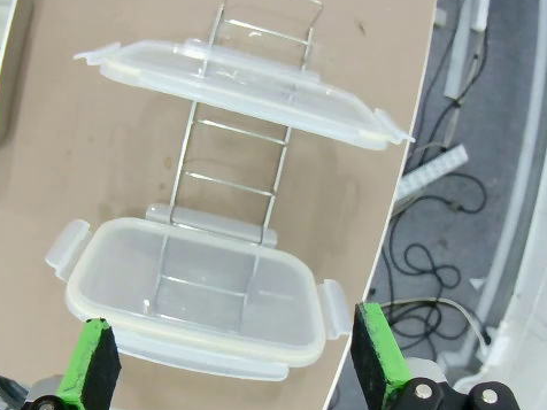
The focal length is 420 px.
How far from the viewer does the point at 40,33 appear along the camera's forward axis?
343 millimetres

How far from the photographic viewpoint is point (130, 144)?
37.4 centimetres

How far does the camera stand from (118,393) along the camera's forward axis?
41.3cm

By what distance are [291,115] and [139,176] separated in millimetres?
209

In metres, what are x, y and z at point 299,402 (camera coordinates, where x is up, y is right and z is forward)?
(-0.223, 0.032, 0.439)

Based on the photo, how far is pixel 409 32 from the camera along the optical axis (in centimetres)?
38.6

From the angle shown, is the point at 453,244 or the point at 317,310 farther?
the point at 453,244

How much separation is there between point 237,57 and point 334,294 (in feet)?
0.732

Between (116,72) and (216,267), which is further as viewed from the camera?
(216,267)

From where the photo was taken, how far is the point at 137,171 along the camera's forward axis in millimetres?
378

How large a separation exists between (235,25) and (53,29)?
178 millimetres

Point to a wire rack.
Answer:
(226, 182)

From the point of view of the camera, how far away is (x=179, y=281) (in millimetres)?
300

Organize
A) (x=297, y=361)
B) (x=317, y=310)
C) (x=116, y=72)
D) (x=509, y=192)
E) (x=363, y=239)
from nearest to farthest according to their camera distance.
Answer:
(x=116, y=72) → (x=297, y=361) → (x=317, y=310) → (x=363, y=239) → (x=509, y=192)

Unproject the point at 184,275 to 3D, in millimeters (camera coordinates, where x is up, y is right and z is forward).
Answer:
(-53, -68, 312)

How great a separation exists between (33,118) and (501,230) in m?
1.563

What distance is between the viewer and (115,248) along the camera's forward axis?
311mm

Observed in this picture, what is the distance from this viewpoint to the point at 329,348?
0.431 meters
